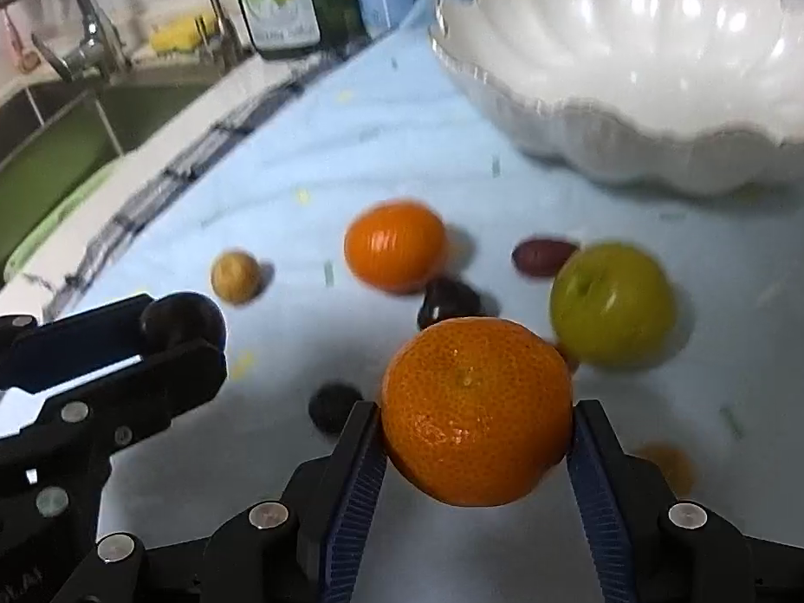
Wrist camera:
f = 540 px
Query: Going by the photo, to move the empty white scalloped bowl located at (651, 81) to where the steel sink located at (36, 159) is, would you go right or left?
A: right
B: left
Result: B
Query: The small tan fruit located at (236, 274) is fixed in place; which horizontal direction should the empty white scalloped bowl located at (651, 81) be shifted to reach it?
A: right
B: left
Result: B
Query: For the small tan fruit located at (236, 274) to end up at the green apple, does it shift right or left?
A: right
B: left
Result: A
